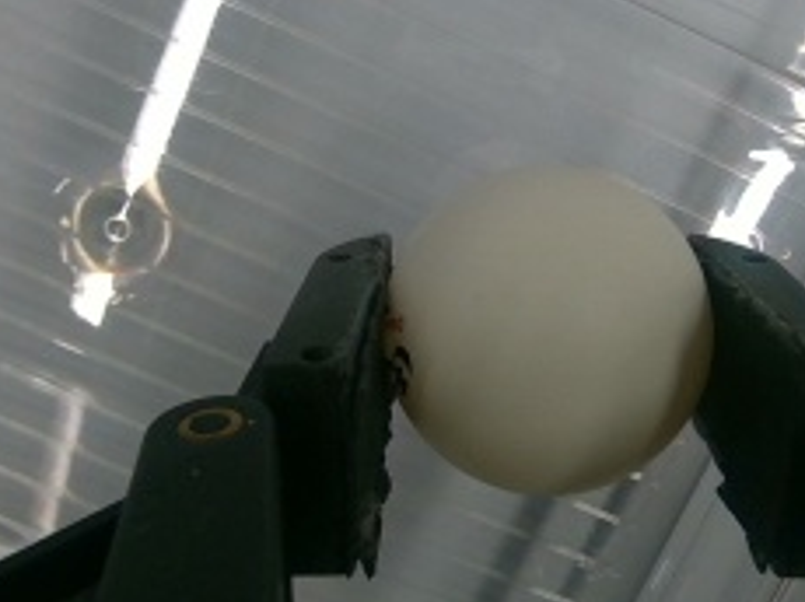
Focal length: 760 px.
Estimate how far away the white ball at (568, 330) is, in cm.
7.9
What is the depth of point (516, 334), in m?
0.072
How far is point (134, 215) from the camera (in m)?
0.148
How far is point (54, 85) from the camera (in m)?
0.143
